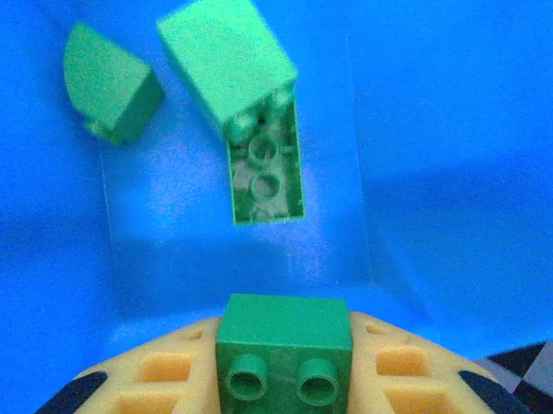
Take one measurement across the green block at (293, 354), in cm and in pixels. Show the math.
Actual size ≈ 2.9 cm
Edge pixels: (216, 354), (351, 354)
Size in the image = 351 − 216 = 135 px
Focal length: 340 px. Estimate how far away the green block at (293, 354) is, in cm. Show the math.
Distance = focal length × actual size ÷ size in the image = 340 × 2.9 ÷ 135 = 7.3 cm
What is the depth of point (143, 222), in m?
0.16
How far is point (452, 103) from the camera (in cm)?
10.9
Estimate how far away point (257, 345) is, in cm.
7.0
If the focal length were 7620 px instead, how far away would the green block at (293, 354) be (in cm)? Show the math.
Distance = focal length × actual size ÷ size in the image = 7620 × 2.9 ÷ 135 = 163.7 cm
